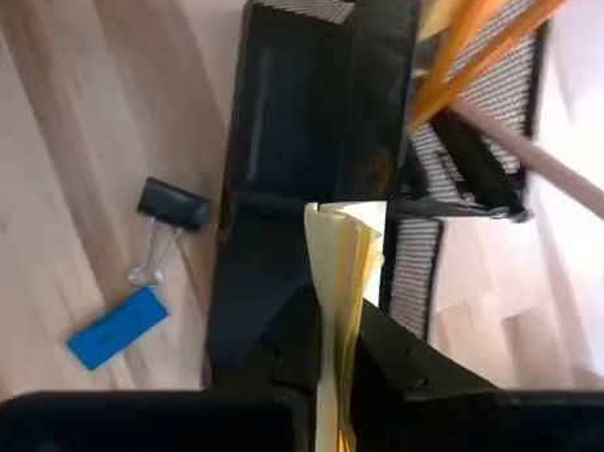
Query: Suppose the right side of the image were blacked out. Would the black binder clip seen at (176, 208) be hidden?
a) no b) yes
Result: a
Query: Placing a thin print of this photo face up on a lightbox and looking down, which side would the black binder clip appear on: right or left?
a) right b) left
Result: b
